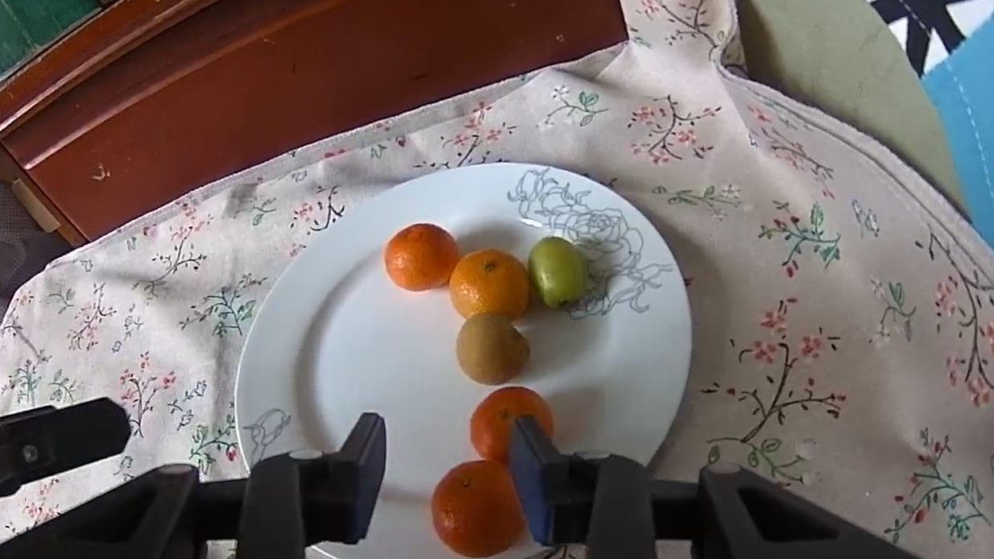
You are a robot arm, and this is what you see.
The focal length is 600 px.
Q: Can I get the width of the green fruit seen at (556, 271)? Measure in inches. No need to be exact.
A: 1 in
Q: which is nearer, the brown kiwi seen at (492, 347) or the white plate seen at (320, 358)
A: The brown kiwi
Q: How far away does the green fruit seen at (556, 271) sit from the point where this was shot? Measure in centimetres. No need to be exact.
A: 24 cm
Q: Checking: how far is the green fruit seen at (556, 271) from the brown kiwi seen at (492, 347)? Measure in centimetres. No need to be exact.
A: 4 cm
